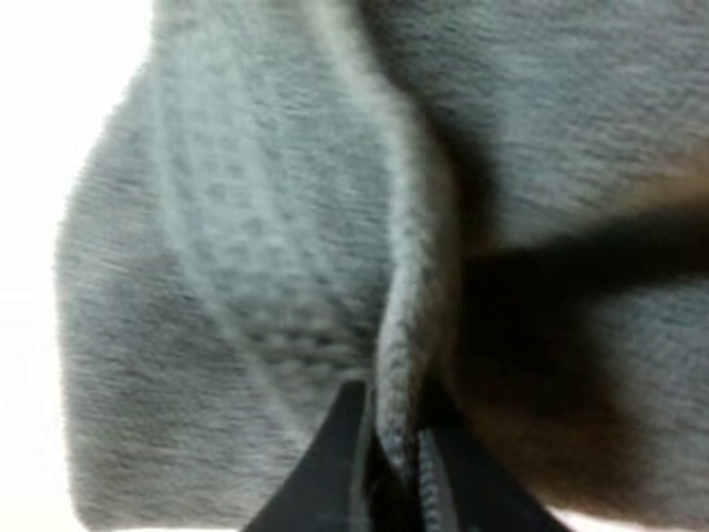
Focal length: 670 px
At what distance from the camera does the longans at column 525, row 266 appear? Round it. The camera can't see the longans from here.
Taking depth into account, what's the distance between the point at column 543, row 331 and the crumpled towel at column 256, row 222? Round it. 6 centimeters
